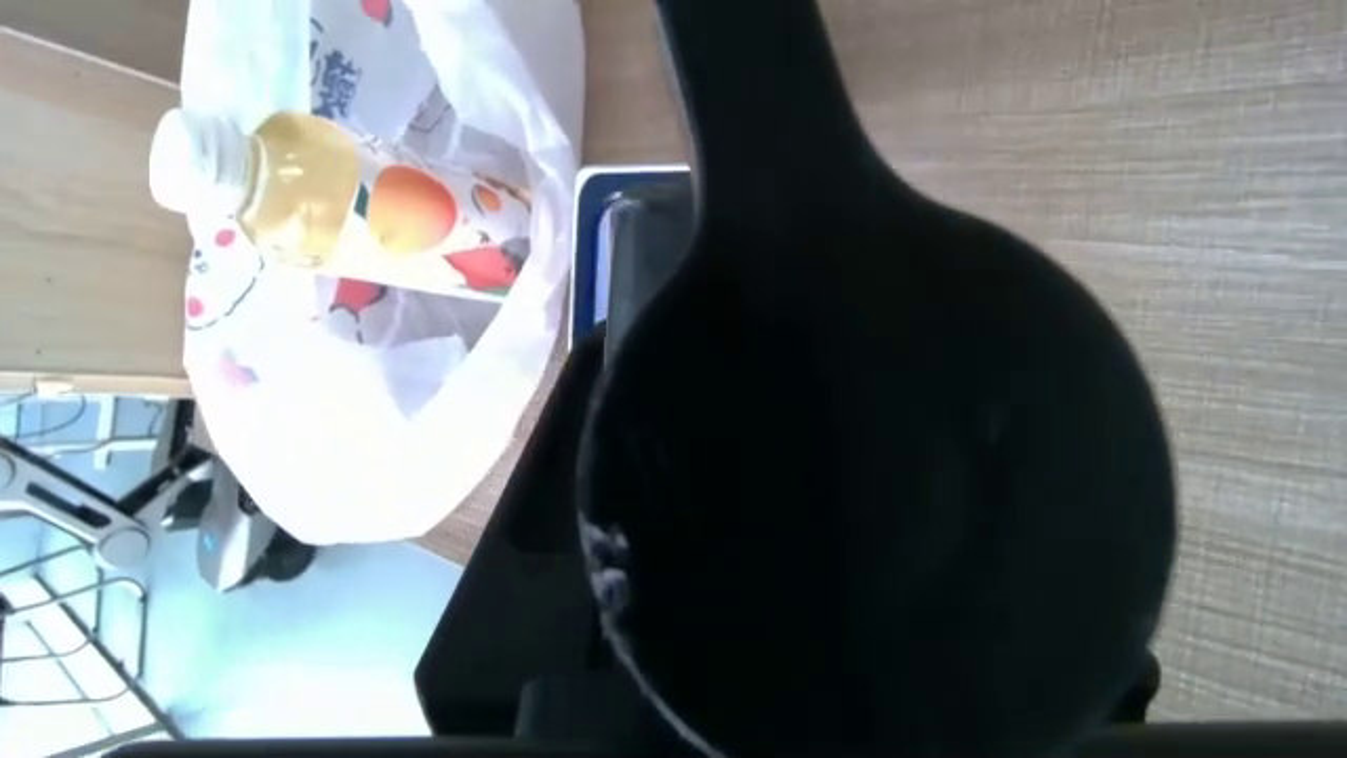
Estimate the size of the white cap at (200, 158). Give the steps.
Real span ≈ 3.5 cm
Edges: (197, 210), (203, 113)
Span in the image = √((203 - 197)² + (210 - 113)²) = 97 px
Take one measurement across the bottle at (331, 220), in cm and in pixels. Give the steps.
Real span ≈ 5.8 cm
Edges: (318, 271), (354, 137)
Span in the image = √((354 - 318)² + (271 - 137)²) = 139 px
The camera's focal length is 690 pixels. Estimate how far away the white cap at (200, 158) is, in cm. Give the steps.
Distance = focal length · real span / span in the image = 690 · 3.5 / 97 = 24.9 cm
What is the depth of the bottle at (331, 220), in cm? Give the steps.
Distance = focal length · real span / span in the image = 690 · 5.8 / 139 = 28.8 cm
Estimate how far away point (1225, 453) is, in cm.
20.4
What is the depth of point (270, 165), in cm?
26.1
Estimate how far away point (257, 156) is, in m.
0.260
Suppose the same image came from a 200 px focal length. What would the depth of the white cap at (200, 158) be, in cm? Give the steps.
Distance = focal length · real span / span in the image = 200 · 3.5 / 97 = 7.2 cm
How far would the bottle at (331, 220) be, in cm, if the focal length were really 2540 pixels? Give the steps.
Distance = focal length · real span / span in the image = 2540 · 5.8 / 139 = 106.0 cm
